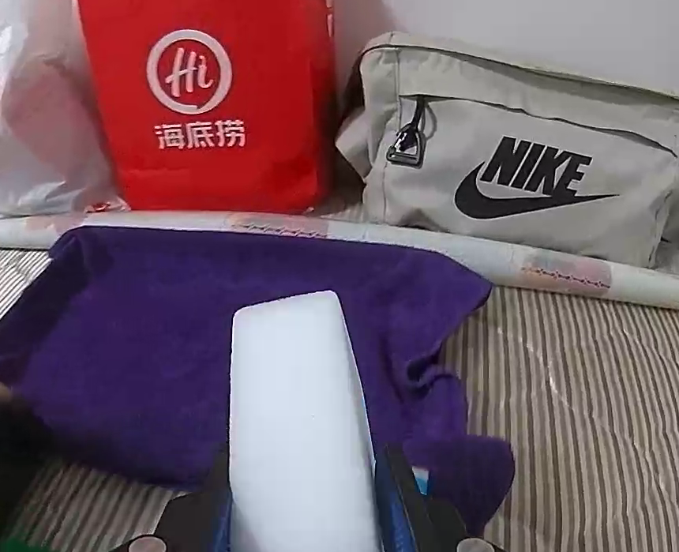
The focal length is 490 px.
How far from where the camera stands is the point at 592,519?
0.766 ft

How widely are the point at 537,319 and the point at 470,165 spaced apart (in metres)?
0.138

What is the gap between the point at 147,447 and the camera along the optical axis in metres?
0.237

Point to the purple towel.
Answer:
(222, 335)

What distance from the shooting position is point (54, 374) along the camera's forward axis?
31.4 cm

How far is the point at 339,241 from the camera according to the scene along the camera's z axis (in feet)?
1.289

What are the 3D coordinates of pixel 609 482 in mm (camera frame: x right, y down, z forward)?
(173, 123, 252)

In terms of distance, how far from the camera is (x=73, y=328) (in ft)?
1.168

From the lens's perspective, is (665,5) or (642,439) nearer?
(642,439)

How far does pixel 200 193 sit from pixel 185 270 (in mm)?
116

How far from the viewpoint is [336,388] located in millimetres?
118

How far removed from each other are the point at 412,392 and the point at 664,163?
0.316m

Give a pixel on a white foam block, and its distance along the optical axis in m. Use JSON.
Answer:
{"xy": [301, 452], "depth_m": 0.106}

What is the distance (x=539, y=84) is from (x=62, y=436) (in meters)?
0.450

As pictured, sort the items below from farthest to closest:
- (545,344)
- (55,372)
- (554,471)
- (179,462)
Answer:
1. (545,344)
2. (55,372)
3. (554,471)
4. (179,462)

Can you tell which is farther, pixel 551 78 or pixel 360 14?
pixel 360 14

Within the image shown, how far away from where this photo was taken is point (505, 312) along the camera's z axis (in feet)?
1.246

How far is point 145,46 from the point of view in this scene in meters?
0.399

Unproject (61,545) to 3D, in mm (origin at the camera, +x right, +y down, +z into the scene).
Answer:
(-161, 152, 215)
